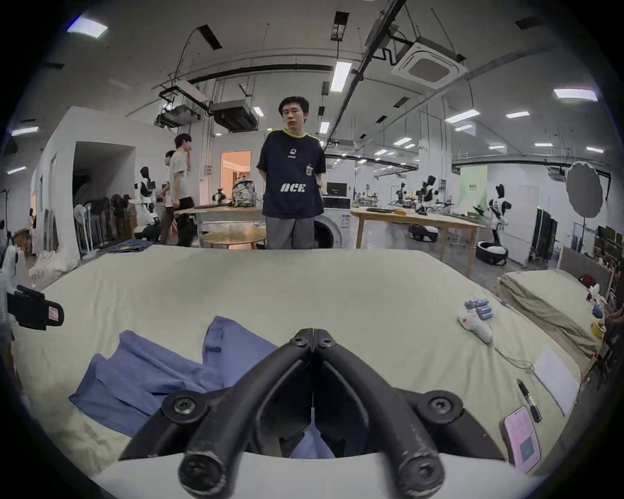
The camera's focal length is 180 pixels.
Hey, which is nearer the camera, the point at (429, 341) or the point at (205, 193)?
Answer: The point at (429, 341)
What distance is the point at (181, 123) from the camera at (feet)?
Answer: Roughly 13.2 ft
Please compute the straight-line distance between the point at (205, 193) and the point at (286, 245). In feet, please.
Answer: Roughly 18.6 ft
What is the depth value of the point at (359, 142) (feet)?
Answer: Roughly 22.7 ft
What's the z-distance of the point at (286, 245) from the camera (feet)?
Answer: Roughly 4.0 ft
